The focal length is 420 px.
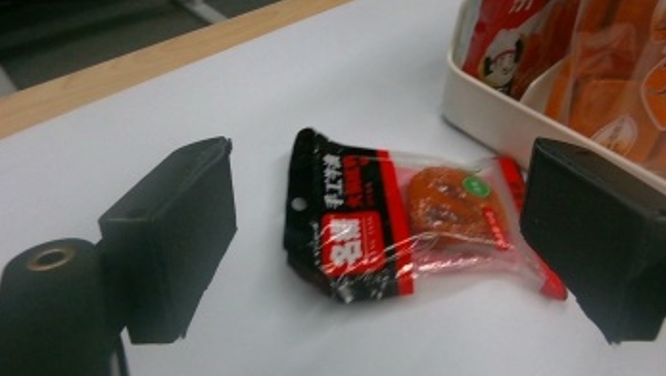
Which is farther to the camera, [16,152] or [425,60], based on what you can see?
[425,60]

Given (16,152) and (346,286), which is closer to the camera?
(346,286)

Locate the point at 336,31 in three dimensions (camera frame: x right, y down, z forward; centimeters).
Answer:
(0.4, -15.3, 40.7)

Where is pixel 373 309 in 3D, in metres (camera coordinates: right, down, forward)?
(0.021, 0.063, 0.215)

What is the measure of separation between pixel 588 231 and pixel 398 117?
250 millimetres

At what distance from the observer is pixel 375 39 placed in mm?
403

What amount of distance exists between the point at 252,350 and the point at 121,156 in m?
0.158

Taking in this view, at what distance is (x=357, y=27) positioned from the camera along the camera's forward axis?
1.366 ft

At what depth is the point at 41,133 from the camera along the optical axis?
0.931 feet

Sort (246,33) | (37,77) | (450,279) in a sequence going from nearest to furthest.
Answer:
1. (450,279)
2. (246,33)
3. (37,77)

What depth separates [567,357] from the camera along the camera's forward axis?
0.203 metres

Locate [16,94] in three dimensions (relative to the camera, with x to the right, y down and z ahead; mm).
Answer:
(-244, -72, 330)

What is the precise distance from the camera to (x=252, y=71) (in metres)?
0.350

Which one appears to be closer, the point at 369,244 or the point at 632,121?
the point at 369,244

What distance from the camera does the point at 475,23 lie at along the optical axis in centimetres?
26.0

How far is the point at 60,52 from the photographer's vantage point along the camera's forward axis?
149.5 centimetres

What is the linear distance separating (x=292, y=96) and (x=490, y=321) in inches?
8.49

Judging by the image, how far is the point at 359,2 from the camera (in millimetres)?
455

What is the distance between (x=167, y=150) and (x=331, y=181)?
4.43 inches

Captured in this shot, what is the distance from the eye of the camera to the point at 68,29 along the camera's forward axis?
159.8 centimetres

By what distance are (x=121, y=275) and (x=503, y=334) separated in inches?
7.64

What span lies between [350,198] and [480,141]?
0.117 m

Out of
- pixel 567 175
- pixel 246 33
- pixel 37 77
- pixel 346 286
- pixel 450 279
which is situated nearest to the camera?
pixel 567 175
